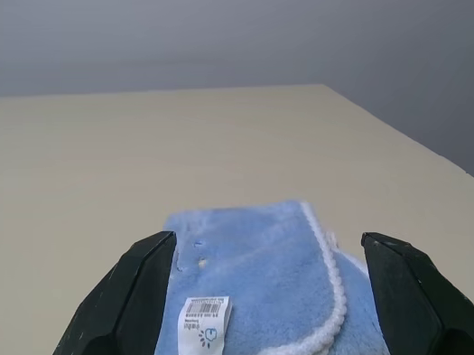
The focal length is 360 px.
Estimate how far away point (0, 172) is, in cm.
51.0
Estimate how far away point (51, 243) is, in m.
0.34
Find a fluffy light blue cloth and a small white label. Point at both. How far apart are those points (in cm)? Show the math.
Fluffy light blue cloth: pixel (303, 312), depth: about 19.2 cm
Small white label: pixel (203, 318), depth: about 18.5 cm
Gap in the image plane: about 5.4 cm
Depth gap = 19.2 - 18.5 = 0.7 cm
Distance = sqrt(gap in the image plane^2 + depth gap^2) = sqrt(5.4^2 + 0.7^2) = 5.4 cm
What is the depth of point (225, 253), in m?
0.24
